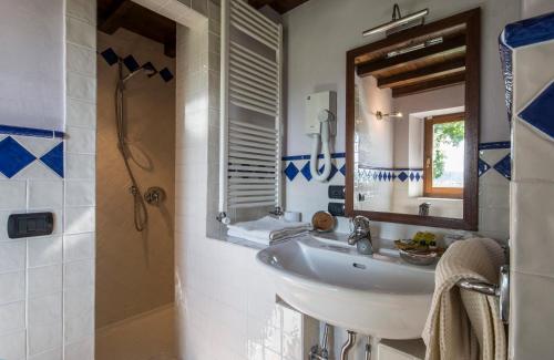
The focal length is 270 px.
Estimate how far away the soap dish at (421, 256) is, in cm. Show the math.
Edges: (399, 255), (438, 257)
Real span ≈ 14.4 cm
Apparent span = √((438 − 399)² + (257 − 255)²) = 39 px
Depth = focal length × real span / apparent span = 270 × 14.4 / 39 = 99.7 cm
